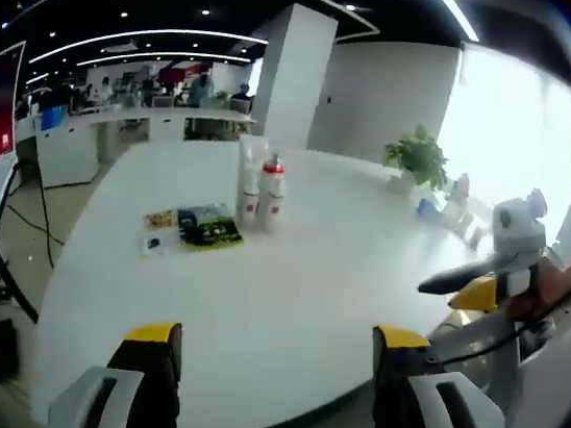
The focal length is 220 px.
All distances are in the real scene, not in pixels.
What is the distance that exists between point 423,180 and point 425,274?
0.675m

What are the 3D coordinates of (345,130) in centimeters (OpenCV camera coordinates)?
(89.8, -125.4, 306.5)

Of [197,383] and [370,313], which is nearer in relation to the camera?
[197,383]

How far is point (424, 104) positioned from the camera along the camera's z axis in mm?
1999

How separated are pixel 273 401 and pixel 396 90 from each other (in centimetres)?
313.5

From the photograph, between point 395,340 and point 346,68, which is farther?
point 346,68

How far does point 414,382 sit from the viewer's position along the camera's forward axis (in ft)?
0.156

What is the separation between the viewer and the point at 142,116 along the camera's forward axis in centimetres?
186.8

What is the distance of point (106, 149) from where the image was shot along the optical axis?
2223 mm

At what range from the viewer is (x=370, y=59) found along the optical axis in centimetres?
248.7

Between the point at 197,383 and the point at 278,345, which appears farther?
the point at 278,345

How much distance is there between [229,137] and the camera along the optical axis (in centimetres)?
317.8

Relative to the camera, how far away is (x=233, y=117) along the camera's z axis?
8.015ft

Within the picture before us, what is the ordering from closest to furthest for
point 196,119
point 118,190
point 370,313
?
point 370,313 → point 118,190 → point 196,119

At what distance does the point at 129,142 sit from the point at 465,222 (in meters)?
4.492

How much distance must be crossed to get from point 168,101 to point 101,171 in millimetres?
1876

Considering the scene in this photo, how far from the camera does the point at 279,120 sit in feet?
8.841

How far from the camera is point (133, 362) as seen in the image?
0.055m

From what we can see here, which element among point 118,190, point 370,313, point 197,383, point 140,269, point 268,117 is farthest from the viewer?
point 268,117

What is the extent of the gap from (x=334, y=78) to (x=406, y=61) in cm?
132.9

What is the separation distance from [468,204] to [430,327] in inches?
31.32

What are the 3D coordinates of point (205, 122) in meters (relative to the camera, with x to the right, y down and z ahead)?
(-1.176, -1.388, 2.953)

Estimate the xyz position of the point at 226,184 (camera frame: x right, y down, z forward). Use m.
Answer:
(-0.171, -0.086, 0.625)
